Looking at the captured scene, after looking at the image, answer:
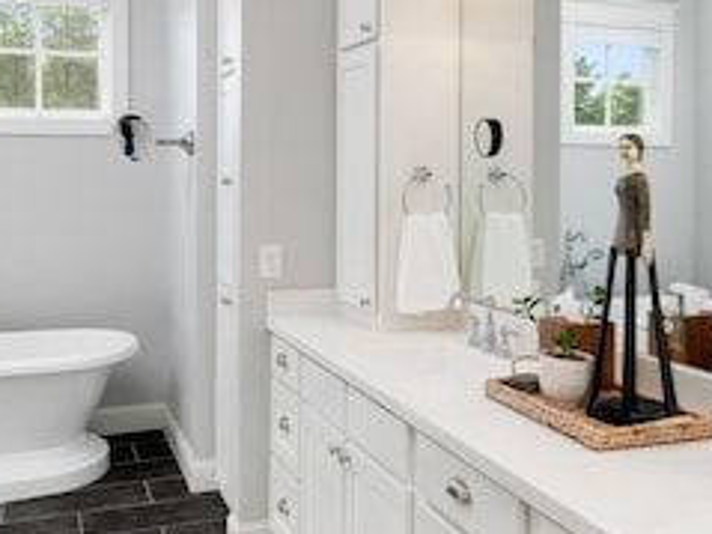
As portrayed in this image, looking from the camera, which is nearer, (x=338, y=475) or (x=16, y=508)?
(x=338, y=475)

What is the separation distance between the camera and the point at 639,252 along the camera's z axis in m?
1.93

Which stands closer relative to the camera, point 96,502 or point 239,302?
point 239,302

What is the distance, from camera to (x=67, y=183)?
5249mm

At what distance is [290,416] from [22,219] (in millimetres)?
2576

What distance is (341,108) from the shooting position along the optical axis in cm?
356

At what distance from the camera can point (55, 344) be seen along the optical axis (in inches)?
200

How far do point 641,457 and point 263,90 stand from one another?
221cm

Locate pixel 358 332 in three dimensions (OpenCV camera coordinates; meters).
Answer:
(0.02, 0.21, 3.20)

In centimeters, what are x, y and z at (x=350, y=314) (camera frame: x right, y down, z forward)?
(-1, 17, 346)

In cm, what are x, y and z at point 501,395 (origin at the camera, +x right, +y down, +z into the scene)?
(33, 28, 215)

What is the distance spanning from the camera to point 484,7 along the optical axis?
3087 millimetres

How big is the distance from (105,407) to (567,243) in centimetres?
339

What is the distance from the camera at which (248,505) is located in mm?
3569

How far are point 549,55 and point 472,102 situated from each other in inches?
21.6

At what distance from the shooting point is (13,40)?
5.23 metres

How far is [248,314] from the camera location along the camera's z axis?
3.54 meters

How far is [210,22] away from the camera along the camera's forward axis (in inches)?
167

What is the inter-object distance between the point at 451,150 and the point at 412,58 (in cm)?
32

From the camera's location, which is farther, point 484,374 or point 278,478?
point 278,478

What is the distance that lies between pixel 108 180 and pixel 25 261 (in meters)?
0.59

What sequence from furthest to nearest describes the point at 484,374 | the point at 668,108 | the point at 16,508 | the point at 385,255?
the point at 16,508, the point at 385,255, the point at 484,374, the point at 668,108

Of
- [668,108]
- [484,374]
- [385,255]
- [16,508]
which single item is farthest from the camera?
[16,508]
